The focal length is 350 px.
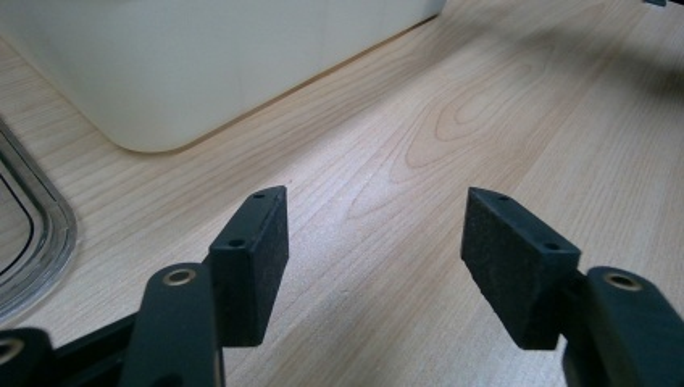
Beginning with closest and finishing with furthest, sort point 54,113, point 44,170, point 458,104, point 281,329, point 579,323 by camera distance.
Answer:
point 579,323
point 281,329
point 44,170
point 54,113
point 458,104

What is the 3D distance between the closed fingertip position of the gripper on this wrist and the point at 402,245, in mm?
38

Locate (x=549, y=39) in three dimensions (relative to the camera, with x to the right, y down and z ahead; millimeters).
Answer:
(173, -129, 291)

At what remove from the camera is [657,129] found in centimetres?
22.1

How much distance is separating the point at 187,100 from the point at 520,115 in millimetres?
188

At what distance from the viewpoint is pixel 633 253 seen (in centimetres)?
15.5

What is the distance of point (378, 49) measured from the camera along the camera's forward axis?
249 mm

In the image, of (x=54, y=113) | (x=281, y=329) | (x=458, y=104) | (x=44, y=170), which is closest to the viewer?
(x=281, y=329)

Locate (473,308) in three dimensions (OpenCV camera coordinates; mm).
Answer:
(49, 43, 130)

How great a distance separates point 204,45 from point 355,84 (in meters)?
0.102

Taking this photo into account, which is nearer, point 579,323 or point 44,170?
point 579,323

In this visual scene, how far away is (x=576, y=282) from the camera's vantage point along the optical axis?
0.066 metres

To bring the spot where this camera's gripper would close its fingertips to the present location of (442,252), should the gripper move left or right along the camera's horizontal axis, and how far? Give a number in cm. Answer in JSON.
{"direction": "right", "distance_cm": 3.2}

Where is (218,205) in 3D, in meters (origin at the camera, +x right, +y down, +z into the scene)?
(-0.052, 0.005, 0.148)

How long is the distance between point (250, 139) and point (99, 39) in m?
0.074

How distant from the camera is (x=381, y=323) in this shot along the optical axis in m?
0.123

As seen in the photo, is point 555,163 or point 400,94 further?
point 400,94

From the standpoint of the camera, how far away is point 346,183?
0.164 m

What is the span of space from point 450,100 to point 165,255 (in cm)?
17.9

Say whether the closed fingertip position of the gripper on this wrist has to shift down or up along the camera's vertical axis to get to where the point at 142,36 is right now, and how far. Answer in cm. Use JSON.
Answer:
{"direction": "up", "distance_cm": 6.1}

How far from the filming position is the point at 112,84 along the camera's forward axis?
128mm

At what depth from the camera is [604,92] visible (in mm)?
245

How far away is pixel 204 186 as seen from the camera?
15.4cm

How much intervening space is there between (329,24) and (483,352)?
172 mm

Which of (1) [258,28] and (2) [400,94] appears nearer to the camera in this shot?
(1) [258,28]

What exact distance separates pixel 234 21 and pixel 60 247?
10.9 cm

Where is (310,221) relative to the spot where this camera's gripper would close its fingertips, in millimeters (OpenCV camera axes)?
(-23, 4, 35)
